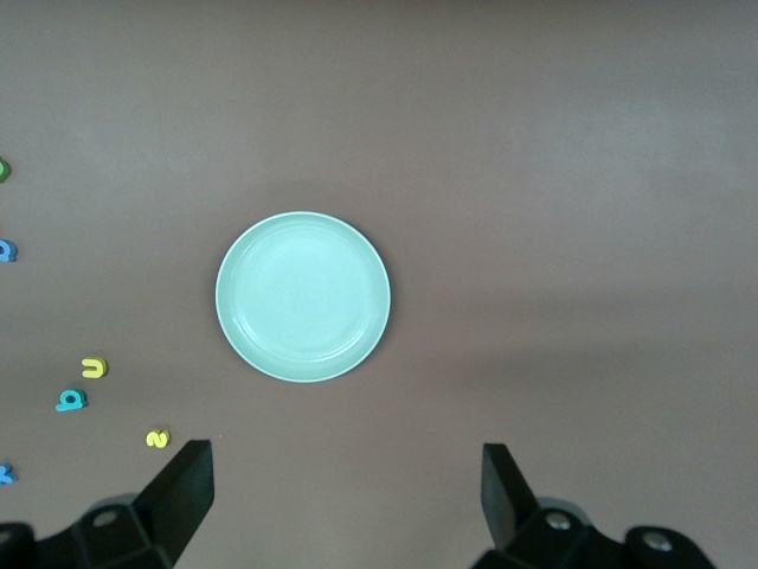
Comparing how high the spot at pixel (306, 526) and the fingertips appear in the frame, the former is lower.
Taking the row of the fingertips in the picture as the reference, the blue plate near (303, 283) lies above it.
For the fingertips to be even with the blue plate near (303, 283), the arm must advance 38.3 centimeters.
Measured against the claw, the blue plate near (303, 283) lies left.
